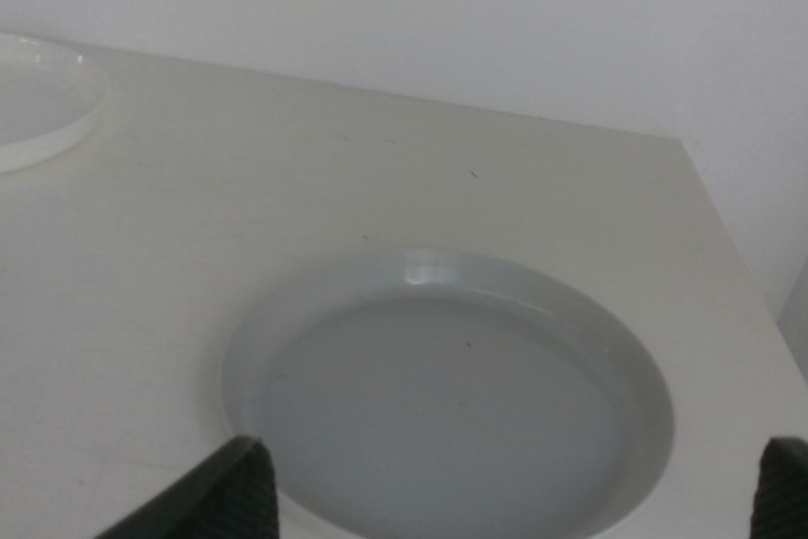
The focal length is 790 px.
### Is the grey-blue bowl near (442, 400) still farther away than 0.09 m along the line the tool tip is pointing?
yes

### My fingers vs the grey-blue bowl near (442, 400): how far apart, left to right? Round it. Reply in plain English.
0.02 m left, more or less.

